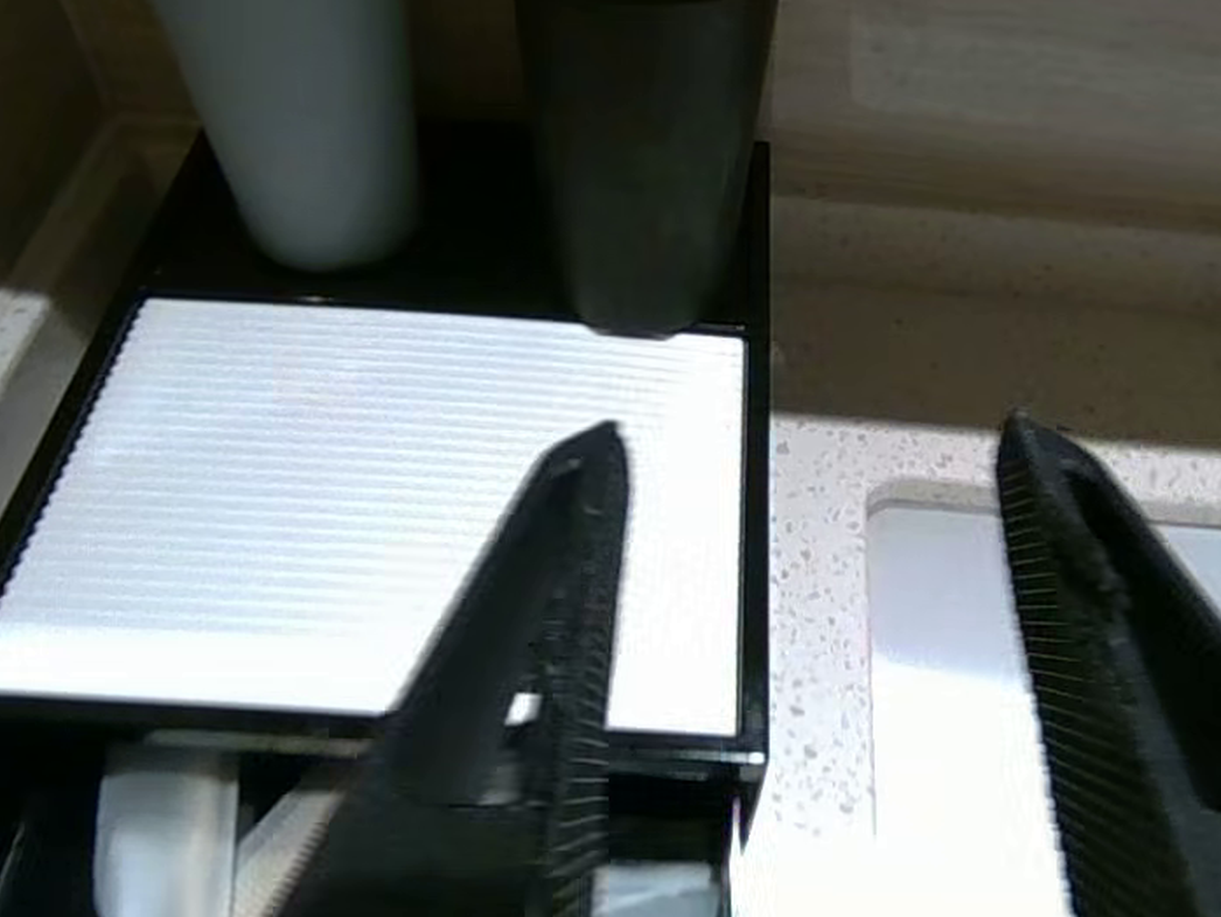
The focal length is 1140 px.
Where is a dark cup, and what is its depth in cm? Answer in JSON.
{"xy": [642, 100], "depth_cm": 31.0}
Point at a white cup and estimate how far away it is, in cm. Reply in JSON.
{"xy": [284, 65], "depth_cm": 31.9}
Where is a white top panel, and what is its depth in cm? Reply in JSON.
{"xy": [354, 520], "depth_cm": 32.5}
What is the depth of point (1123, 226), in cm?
48.7
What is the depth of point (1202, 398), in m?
0.477
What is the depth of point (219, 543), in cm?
31.6
